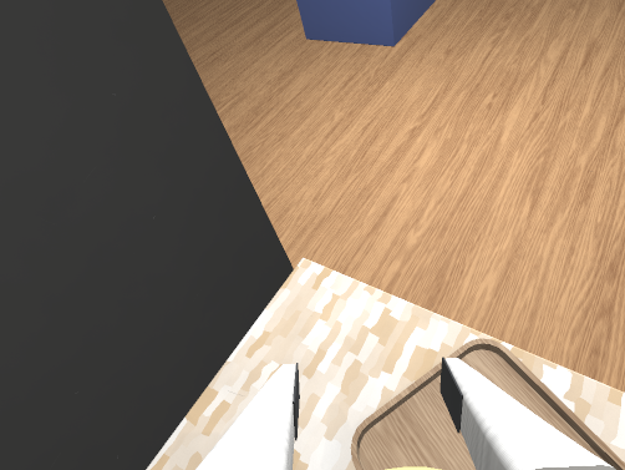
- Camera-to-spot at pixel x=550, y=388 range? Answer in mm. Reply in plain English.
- It's 312 mm away.
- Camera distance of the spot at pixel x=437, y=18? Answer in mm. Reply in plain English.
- The depth is 2103 mm.
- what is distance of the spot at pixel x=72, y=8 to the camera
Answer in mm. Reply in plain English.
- Approximately 238 mm.
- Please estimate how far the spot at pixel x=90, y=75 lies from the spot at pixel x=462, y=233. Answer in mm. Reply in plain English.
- They're about 1115 mm apart.
